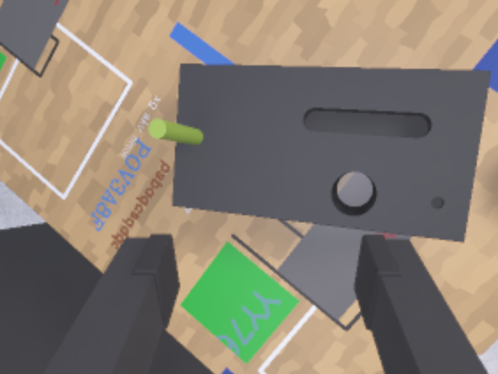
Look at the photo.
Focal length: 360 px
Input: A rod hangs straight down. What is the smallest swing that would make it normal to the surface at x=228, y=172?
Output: 0 deg
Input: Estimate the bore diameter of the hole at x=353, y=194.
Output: 1 in
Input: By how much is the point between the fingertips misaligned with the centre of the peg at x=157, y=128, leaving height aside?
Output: 4 in
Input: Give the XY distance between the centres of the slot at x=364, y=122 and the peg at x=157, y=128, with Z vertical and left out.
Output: 4 in
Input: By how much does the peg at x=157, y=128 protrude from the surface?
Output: 2 in
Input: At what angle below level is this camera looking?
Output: 73 deg
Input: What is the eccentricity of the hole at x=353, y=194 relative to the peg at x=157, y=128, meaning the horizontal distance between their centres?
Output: 4 in
